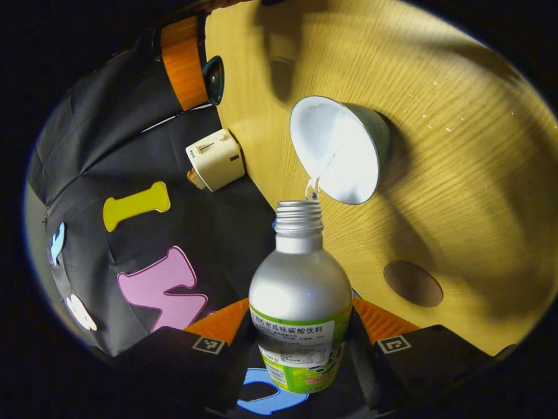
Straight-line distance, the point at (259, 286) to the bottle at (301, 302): 2.6 cm.
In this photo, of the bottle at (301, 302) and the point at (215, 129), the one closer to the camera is the bottle at (301, 302).
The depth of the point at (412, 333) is 5.5 cm.
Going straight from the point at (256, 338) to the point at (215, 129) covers 67.8 cm.
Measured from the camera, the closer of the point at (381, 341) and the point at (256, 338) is the point at (381, 341).
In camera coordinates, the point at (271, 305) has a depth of 8.5 cm.
